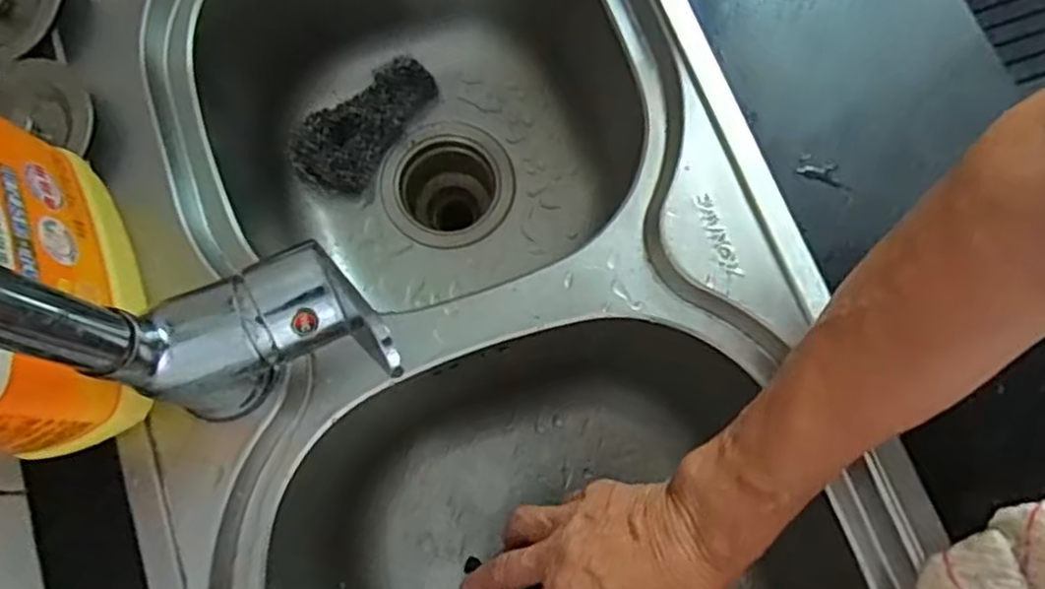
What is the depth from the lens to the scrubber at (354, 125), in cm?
60.4
